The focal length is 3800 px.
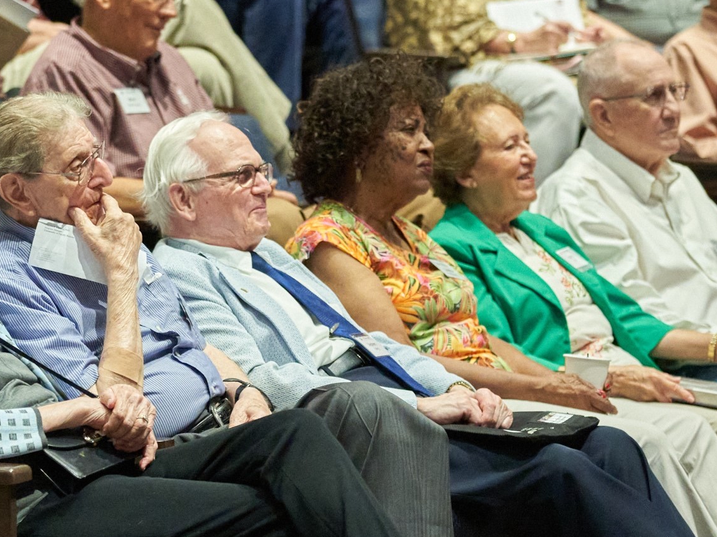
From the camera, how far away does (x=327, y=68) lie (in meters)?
9.80

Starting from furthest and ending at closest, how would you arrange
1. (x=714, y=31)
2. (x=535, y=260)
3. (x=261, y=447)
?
(x=714, y=31) > (x=535, y=260) > (x=261, y=447)

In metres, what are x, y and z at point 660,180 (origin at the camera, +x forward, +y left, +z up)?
(7.45, -0.59, 0.17)

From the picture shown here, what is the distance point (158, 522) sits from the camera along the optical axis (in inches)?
191

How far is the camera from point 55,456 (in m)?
4.90

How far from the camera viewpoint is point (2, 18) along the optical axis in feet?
24.9

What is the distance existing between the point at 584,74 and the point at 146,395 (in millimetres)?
2245

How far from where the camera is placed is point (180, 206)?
19.6ft

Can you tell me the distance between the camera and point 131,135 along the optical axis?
7.47 metres

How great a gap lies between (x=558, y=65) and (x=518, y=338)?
7.77 feet

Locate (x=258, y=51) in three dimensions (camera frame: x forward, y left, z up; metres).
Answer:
(9.39, 0.25, 0.54)

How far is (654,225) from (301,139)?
1028mm

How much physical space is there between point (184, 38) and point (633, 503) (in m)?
3.38

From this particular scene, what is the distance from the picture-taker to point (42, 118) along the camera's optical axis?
5.50 meters

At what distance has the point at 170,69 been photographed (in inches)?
307

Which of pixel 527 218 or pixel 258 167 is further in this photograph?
pixel 527 218

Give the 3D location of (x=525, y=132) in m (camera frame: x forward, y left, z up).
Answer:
(6.96, -0.30, 0.25)

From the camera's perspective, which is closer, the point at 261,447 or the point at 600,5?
the point at 261,447

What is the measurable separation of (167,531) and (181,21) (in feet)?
12.9

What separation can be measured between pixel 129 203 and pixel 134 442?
1894 mm

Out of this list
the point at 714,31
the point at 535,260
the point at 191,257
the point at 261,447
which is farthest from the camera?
the point at 714,31

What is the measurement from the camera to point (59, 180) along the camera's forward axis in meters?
5.46

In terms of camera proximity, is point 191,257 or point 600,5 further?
point 600,5
